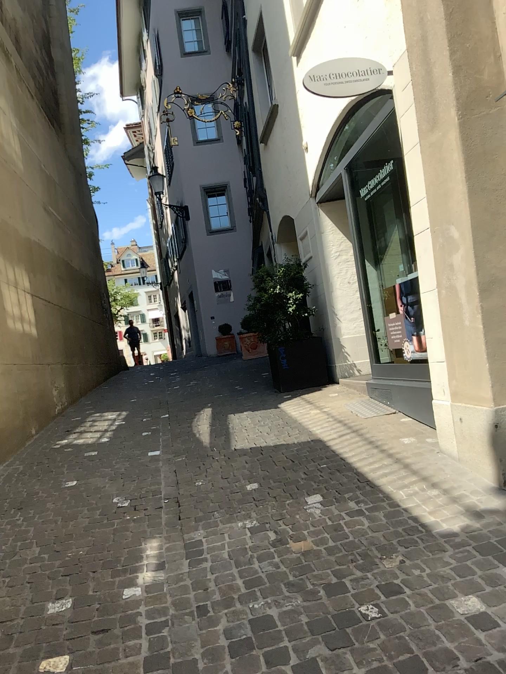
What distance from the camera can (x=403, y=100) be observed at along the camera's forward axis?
3836mm

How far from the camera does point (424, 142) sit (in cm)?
351

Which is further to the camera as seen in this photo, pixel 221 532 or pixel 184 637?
pixel 221 532

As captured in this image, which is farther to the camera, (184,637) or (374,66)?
(374,66)

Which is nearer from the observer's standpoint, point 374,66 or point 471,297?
point 471,297

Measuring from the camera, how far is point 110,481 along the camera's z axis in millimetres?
4230

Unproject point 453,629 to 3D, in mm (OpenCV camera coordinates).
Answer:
(730, 1079, 2066)

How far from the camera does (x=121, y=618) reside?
2418 mm

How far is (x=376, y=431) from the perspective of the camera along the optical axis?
452 cm

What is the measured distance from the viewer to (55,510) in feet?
12.3

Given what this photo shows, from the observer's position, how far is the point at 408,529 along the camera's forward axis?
2.84m

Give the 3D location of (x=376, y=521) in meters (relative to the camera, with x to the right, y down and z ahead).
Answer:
(0.65, 0.98, 2.97)

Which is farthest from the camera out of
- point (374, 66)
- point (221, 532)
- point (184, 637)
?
point (374, 66)

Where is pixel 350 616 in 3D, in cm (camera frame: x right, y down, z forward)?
(38, 111, 223)

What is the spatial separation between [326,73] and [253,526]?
3.21 metres

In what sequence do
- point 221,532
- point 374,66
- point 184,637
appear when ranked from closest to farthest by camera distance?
point 184,637, point 221,532, point 374,66

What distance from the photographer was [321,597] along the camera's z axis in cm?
238

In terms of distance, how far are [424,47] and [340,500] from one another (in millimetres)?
2802

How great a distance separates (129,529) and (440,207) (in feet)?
8.87

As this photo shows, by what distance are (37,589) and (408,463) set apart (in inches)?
92.0

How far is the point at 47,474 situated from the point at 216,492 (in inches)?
63.7

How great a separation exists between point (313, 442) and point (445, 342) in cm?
145

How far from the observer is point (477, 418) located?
328 cm
